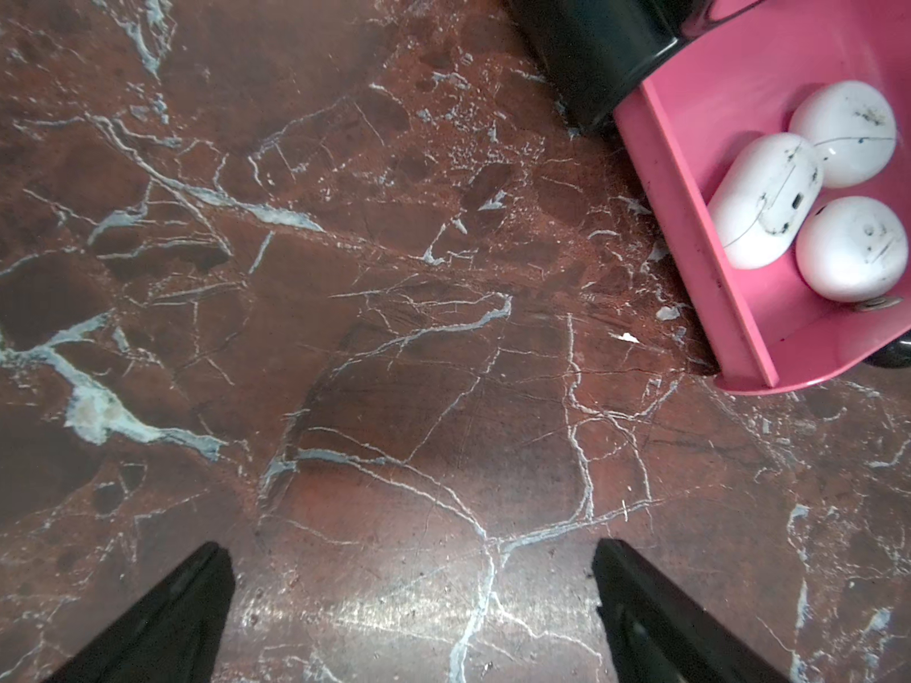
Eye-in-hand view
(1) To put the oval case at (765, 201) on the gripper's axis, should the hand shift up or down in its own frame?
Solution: Up.
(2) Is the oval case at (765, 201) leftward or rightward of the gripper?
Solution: Right.
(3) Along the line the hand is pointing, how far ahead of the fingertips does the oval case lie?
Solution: 120 millimeters.
